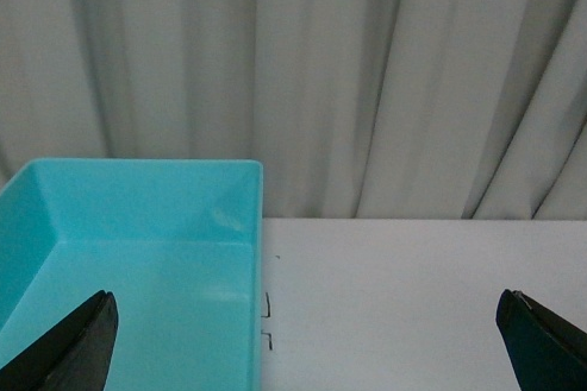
For alignment with the turquoise bin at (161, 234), would you move the gripper left or right? Answer in a sentence. -> For the turquoise bin, it's left.
Give the along-axis distance from the fingertip plane to the turquoise bin. Tell me briefly. -> Close to 35.6 centimetres.
